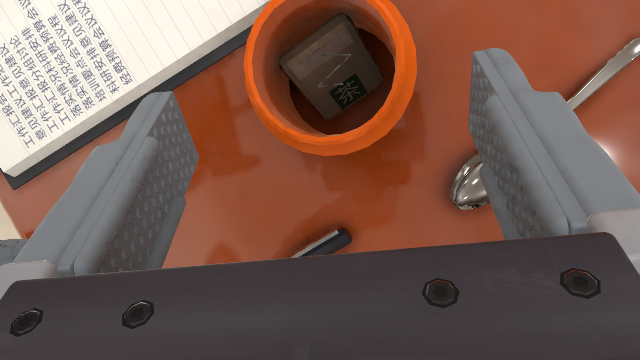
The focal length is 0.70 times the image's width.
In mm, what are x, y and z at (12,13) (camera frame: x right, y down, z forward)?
(-193, -105, 285)

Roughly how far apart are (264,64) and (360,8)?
0.171 feet

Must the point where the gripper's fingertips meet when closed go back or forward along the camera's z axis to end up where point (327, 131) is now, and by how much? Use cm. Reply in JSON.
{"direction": "forward", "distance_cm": 12.6}

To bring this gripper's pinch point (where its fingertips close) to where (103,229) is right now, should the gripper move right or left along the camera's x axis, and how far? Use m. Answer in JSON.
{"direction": "left", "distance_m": 0.049}

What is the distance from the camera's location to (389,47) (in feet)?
0.839

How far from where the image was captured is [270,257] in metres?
0.301

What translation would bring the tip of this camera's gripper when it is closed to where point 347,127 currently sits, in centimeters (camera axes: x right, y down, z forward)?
(1.6, -0.8, 12.4)

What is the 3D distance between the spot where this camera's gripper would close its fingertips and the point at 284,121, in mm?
33

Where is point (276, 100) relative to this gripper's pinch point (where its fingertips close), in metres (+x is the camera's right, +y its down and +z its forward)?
(-0.023, -0.017, 0.079)

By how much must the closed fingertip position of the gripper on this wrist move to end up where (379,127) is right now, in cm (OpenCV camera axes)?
(2.3, 0.2, 3.4)

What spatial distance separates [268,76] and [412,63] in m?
0.075

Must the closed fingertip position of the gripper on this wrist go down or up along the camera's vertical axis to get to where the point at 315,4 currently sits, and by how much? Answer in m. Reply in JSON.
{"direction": "up", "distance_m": 0.057}

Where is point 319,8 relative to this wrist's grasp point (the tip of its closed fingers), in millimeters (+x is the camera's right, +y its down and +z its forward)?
(-1, -59, 67)

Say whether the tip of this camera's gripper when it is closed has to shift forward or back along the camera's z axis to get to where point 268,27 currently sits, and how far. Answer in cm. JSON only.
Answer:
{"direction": "forward", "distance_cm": 2.5}

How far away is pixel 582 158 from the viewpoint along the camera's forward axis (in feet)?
0.299

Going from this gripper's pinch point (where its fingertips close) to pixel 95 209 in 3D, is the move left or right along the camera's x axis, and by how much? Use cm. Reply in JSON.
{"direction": "left", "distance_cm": 5.3}

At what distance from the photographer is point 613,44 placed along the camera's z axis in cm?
25.7

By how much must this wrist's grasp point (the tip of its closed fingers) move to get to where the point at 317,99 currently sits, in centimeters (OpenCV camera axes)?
(-0.3, -2.1, 10.2)

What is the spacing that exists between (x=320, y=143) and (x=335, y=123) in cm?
10.8

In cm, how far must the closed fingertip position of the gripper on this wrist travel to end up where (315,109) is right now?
11.4
